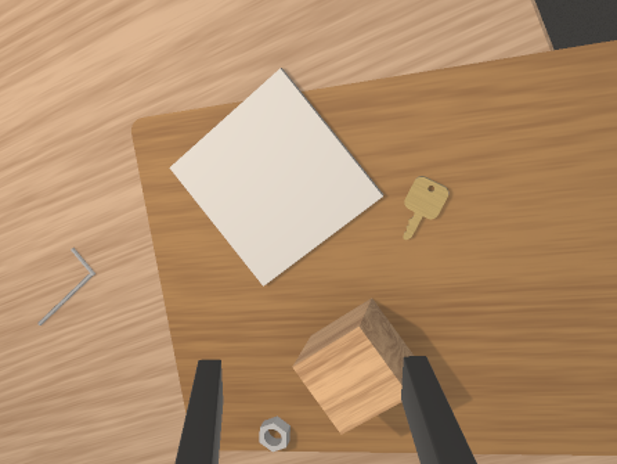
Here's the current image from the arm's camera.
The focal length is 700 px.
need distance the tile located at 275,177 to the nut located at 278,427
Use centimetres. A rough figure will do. 17
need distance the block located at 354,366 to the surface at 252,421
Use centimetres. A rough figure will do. 12
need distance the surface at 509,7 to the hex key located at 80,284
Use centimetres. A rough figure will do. 34
